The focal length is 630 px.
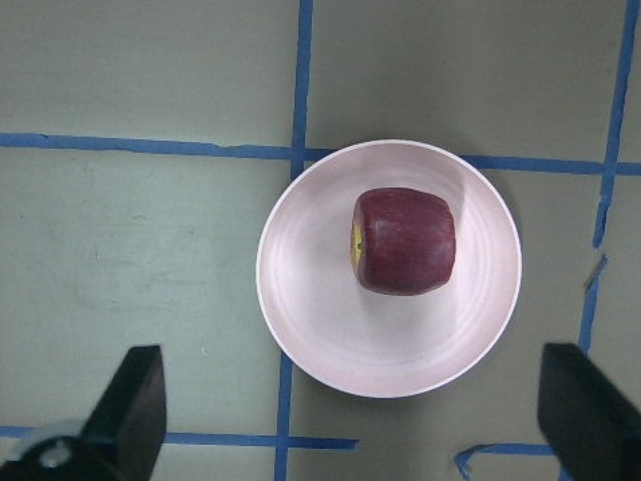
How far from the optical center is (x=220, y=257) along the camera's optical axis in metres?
0.48

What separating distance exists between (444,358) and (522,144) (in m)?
0.17

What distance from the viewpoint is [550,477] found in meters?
0.54

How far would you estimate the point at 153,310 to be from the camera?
487 mm

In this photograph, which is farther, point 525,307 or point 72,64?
point 525,307

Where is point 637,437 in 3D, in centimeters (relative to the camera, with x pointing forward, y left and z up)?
(11.1, -5.5, -3.4)

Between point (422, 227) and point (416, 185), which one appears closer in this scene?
point (422, 227)

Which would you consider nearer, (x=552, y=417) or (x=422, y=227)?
(x=552, y=417)

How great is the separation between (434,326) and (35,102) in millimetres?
343

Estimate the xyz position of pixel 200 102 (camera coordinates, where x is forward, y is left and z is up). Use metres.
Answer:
(0.452, 0.088, 0.101)

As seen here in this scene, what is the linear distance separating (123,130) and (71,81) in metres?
0.05

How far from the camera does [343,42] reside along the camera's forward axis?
1.465 ft

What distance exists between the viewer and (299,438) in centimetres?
51.8

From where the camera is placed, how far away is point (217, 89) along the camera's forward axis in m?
0.45

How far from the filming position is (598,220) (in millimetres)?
486

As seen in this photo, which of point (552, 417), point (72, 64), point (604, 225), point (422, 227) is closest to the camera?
point (552, 417)

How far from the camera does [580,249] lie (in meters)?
0.49

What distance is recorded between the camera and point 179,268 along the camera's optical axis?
0.48 meters

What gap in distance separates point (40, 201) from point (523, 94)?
1.208 ft

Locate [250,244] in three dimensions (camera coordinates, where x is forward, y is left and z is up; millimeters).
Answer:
(479, 53, -3)

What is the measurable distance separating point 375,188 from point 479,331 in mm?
135

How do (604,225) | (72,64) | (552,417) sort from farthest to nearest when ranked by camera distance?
(604,225) → (72,64) → (552,417)

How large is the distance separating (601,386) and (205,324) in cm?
39.7
